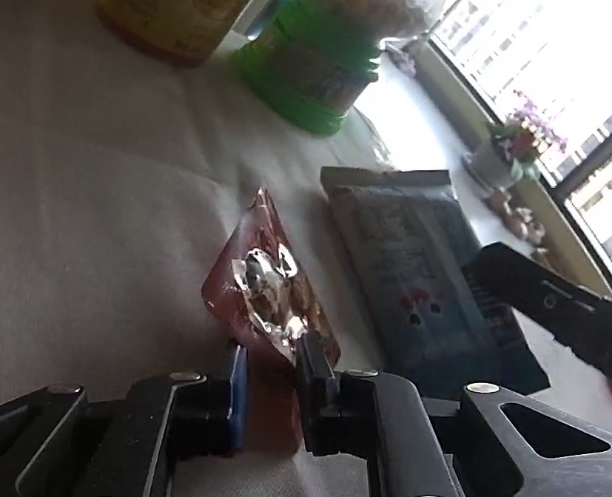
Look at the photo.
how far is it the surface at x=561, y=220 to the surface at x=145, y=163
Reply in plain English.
approx 251.3 cm
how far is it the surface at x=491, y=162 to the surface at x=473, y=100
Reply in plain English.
approx 49.2 cm
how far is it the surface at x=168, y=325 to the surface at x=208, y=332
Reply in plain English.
approx 1.7 cm
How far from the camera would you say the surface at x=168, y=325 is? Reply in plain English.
Maybe 18.1 cm.
